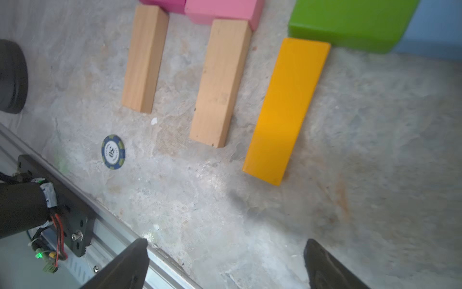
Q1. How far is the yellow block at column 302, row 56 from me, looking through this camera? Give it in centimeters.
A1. 10.6cm

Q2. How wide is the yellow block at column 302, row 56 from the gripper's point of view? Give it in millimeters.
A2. 29mm

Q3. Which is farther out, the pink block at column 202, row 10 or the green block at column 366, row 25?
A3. The pink block

